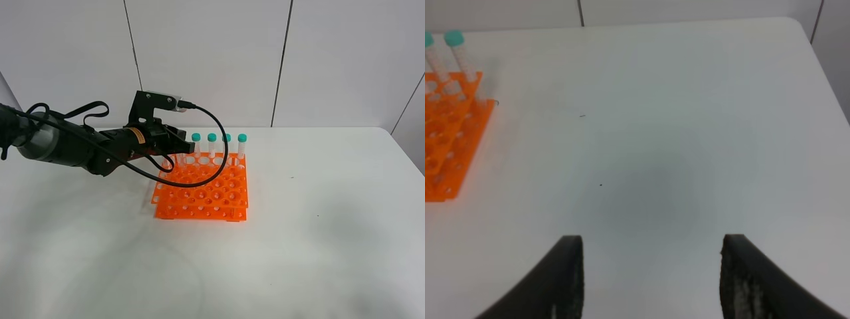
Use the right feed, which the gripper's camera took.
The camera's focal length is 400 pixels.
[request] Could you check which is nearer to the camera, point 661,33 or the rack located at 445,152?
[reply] The rack located at 445,152
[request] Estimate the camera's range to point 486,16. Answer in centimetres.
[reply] 67.7 centimetres
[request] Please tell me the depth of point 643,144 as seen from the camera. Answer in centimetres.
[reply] 50.1 centimetres
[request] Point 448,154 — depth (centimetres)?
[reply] 46.1 centimetres
